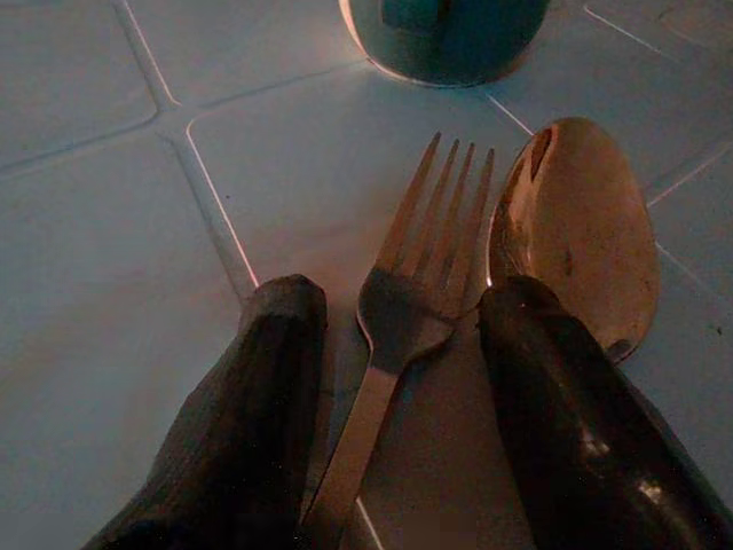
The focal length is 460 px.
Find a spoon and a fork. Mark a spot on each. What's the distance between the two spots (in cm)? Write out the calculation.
Spoon: at (580, 234), depth ≈ 11.3 cm
Fork: at (395, 315), depth ≈ 10.3 cm
Offset in the image plane ≈ 5.0 cm
Depth offset = 11.3 - 10.3 = 1.0 cm
Straight-line distance = √(offset in the image plane² + depth offset²) = √(5.0² + 1.0²) = 5.1 cm
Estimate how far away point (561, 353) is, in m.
0.070
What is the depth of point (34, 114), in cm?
14.6
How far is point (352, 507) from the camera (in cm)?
8.2
